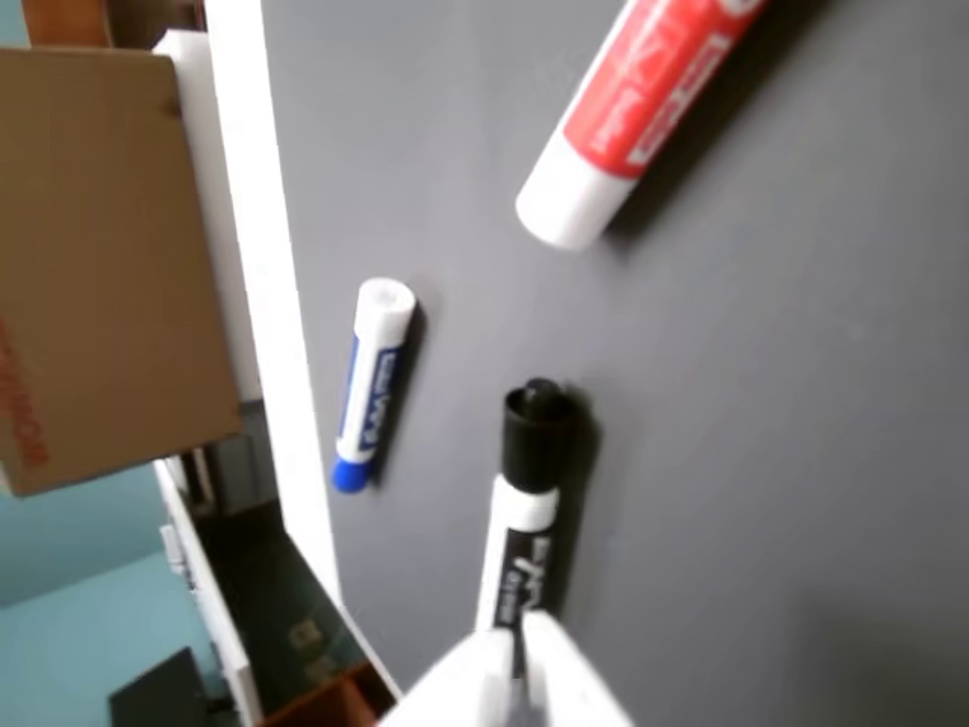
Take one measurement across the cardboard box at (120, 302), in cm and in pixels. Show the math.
True size ≈ 44.5 cm
Endpoints: (120, 50), (120, 470)
Size in pixels = 470 − 50 = 420 px
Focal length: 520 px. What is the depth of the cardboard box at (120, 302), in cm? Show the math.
Depth = focal length × true size ÷ size in pixels = 520 × 44.5 ÷ 420 = 55.1 cm
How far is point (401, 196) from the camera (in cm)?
19.2
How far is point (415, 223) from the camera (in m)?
0.189
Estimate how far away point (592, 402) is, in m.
0.140
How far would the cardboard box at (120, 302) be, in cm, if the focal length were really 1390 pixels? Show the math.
Depth = focal length × true size ÷ size in pixels = 1390 × 44.5 ÷ 420 = 147.3 cm
